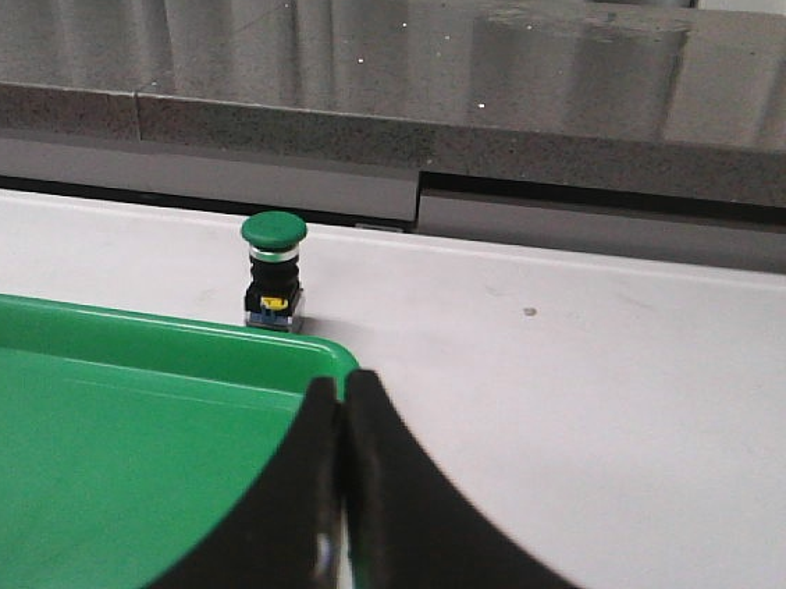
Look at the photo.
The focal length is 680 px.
The green tray at (x=77, y=442) sits 27.3cm from the gripper's fingertips.
In the photo, the green button at (x=274, y=230) is found to the left of the gripper.
